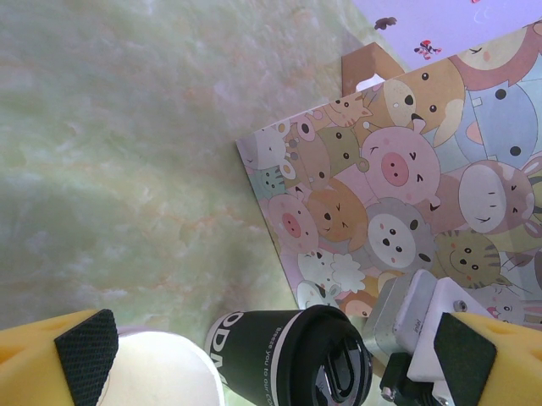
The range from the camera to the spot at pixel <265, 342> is 24.1 cm.
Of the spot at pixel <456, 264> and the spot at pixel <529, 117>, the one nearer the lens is the spot at pixel <529, 117>.
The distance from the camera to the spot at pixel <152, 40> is 29.5 cm.
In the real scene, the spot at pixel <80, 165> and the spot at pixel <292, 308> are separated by 26.4 cm, point to point.
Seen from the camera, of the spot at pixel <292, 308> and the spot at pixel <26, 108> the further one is the spot at pixel <292, 308>.
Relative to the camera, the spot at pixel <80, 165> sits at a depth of 23.9 cm.
